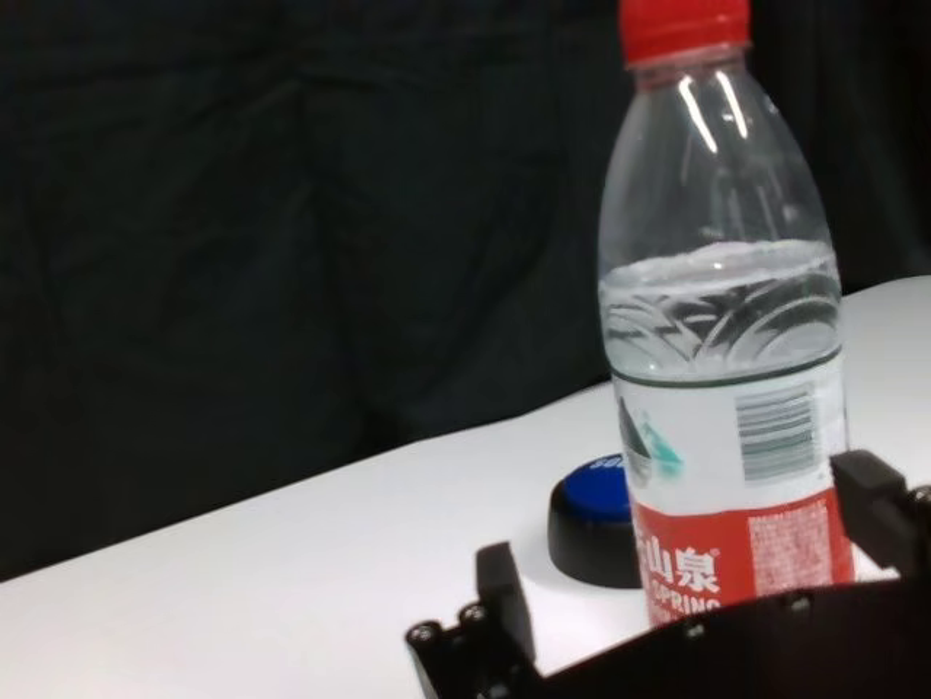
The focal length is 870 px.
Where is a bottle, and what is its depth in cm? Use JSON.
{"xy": [719, 287], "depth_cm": 22.0}
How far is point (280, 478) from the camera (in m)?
0.585
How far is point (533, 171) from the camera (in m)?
0.609
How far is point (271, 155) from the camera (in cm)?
54.1
